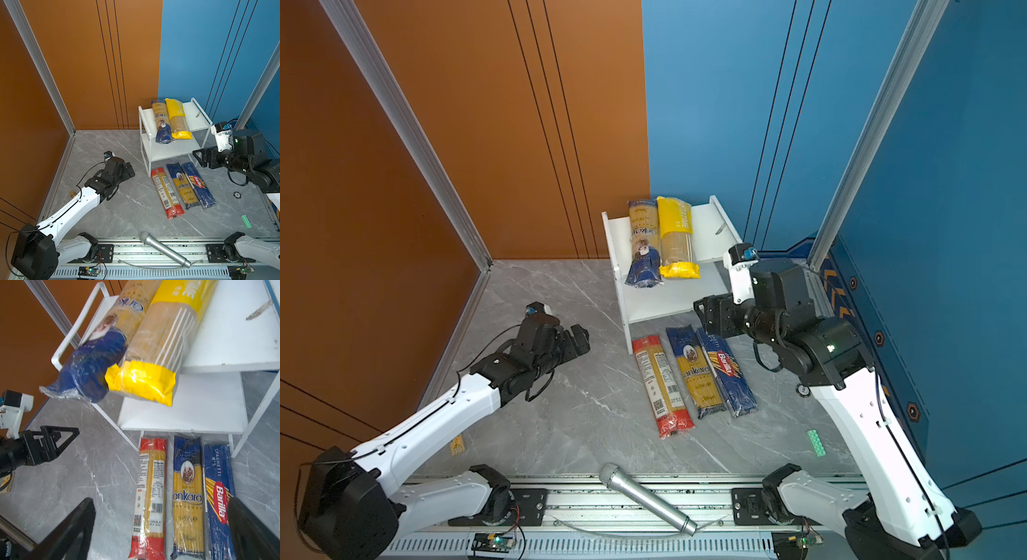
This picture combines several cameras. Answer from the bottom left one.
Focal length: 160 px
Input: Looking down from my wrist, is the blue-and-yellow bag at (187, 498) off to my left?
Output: No
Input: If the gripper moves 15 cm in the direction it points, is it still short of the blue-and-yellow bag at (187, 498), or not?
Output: Yes
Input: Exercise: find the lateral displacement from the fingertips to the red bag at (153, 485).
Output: Something like 1.2 in left.
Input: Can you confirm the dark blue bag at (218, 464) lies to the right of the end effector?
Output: Yes
